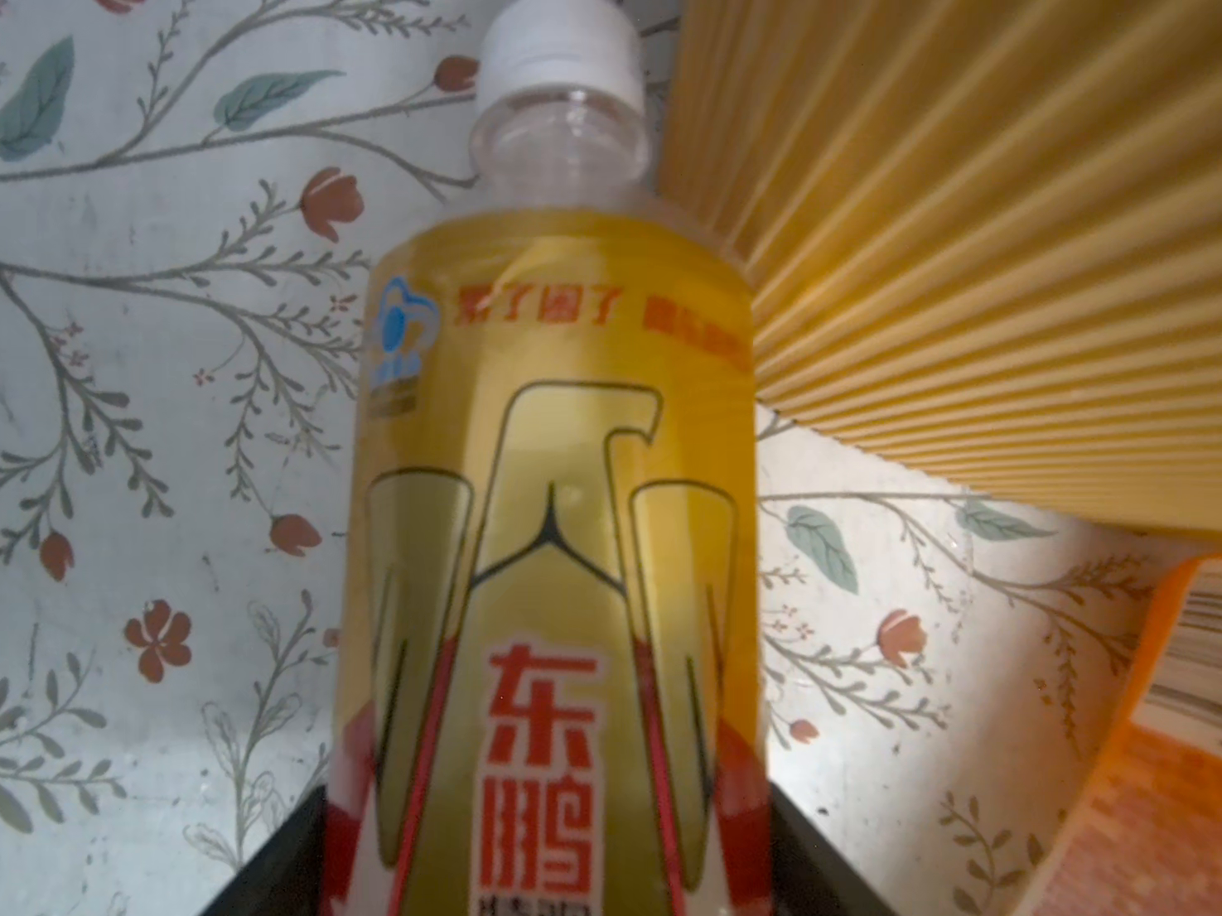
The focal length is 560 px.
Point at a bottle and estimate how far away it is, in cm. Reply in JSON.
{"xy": [549, 788], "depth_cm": 5.9}
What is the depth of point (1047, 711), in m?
0.13
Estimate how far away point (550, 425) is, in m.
0.06
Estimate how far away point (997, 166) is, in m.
0.05
